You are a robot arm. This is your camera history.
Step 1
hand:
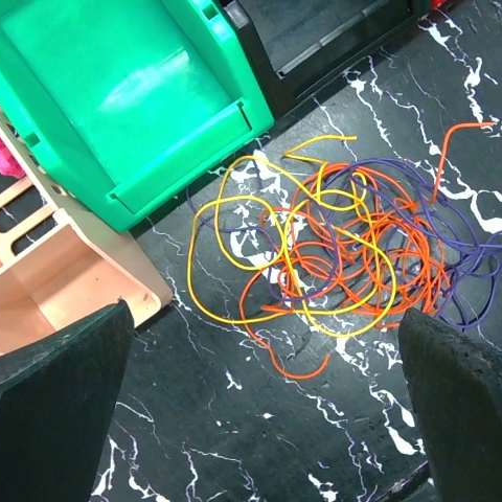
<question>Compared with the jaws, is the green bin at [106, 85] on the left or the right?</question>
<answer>left</answer>
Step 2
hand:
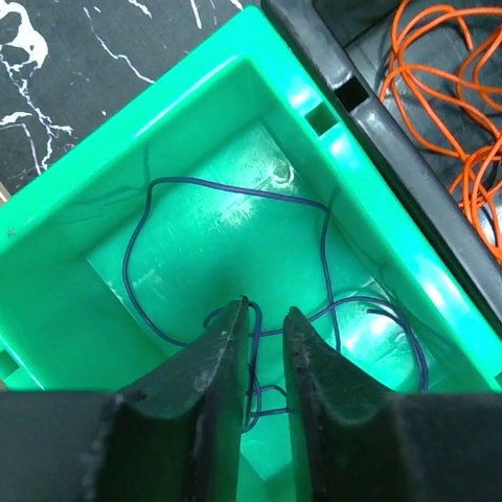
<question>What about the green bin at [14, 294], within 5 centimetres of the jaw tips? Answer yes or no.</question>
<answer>No</answer>
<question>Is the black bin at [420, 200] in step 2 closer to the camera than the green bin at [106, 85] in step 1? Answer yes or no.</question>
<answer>Yes</answer>
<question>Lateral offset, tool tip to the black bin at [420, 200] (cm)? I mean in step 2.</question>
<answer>right 4.2</answer>
